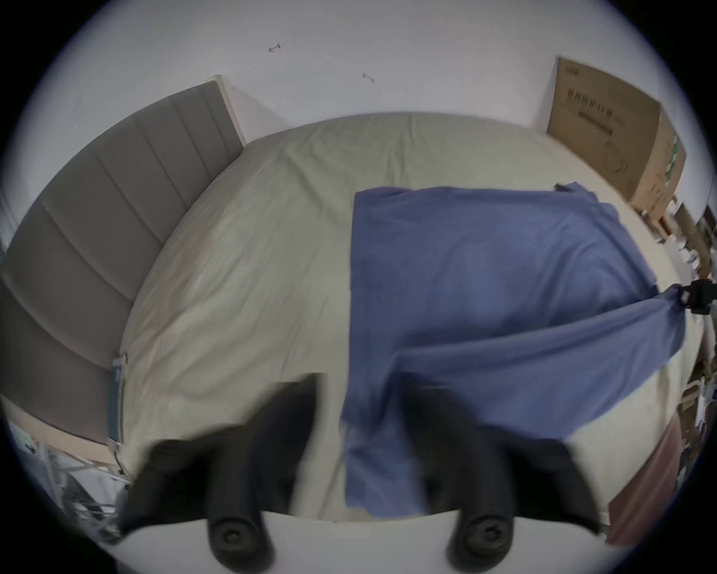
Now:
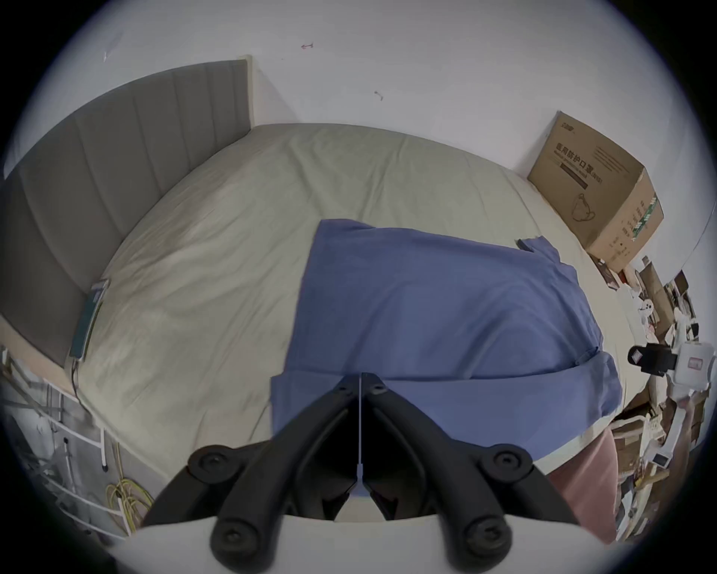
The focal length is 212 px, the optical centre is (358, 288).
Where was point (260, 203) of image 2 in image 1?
[264, 232]
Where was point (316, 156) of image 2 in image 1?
[318, 157]
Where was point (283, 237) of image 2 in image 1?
[300, 273]
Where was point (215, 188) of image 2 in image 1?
[213, 224]
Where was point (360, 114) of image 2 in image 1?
[354, 103]
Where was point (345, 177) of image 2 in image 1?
[358, 174]
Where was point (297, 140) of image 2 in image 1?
[293, 146]
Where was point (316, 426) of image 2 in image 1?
on the gripper
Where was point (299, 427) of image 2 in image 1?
on the gripper
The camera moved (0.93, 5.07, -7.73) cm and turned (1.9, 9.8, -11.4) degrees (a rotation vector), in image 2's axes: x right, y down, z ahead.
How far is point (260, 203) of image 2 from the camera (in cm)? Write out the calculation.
In image 1: (264, 232)
Lens distortion: too large to triangulate
Depth by eye ≈ 35.9 cm
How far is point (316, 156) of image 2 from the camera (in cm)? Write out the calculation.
In image 1: (318, 157)
Lens distortion: too large to triangulate
Depth by eye ≈ 51.1 cm
